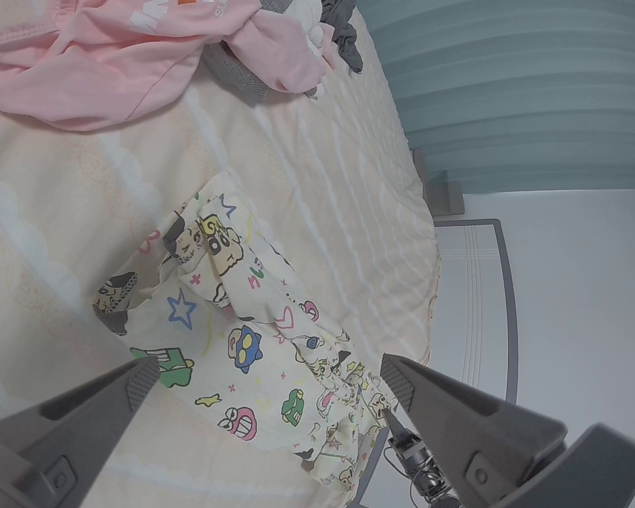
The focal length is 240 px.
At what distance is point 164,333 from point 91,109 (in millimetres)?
140

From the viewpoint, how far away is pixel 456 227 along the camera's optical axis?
51.48 inches

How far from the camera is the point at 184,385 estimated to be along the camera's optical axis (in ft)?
0.456

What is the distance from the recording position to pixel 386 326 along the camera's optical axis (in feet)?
1.851

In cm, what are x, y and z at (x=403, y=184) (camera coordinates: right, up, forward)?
(31.6, 24.7, 83.4)

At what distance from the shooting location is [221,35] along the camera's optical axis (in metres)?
0.116

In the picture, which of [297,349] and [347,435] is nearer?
[297,349]

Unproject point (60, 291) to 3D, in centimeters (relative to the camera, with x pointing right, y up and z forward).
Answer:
(-13.8, -2.3, 8.1)

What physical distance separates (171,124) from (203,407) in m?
0.226

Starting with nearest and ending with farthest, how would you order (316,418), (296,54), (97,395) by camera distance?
(97,395)
(296,54)
(316,418)

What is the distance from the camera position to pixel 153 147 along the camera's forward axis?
129 millimetres

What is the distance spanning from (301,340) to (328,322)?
0.089 metres

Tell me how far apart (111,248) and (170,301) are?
50mm

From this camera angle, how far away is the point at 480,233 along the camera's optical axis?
1214 mm

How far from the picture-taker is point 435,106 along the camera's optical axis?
3.775 feet

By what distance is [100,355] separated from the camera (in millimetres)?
99

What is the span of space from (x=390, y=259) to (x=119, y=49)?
2.019 ft

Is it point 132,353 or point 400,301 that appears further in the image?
point 400,301

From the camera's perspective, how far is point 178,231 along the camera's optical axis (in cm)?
12.5

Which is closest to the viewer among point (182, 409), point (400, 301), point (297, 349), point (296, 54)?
point (182, 409)

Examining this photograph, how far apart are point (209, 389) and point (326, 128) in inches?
14.44

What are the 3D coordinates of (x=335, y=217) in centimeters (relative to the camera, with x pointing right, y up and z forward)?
(2.8, 5.5, 36.3)

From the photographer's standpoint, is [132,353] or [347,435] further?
[347,435]
